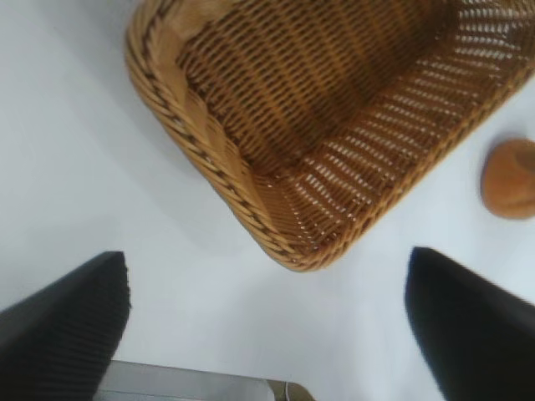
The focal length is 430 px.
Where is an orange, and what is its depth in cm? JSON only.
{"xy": [509, 178], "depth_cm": 48.7}
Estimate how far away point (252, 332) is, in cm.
41.3
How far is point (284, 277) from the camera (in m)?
0.414
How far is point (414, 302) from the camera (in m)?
0.120
